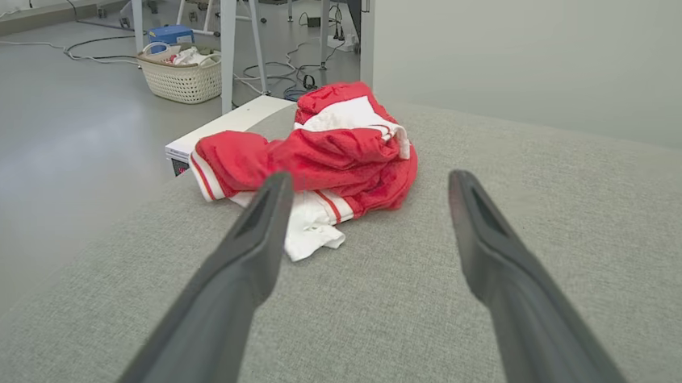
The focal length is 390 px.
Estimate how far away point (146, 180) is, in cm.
104.7
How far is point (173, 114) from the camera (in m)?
1.389
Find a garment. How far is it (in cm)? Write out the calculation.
Position in the image: (315, 160)
Opposite edges: (290, 132), (338, 245)
Size in pixels = √((338 − 290)² + (245 − 132)²) = 123 px
Physical size ≈ 9.2 cm
Depth = focal length × physical size / size in pixels = 390 × 9.2 / 123 = 29.2 cm
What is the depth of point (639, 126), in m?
0.642
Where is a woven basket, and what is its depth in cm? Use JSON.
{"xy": [182, 73], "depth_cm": 135.1}
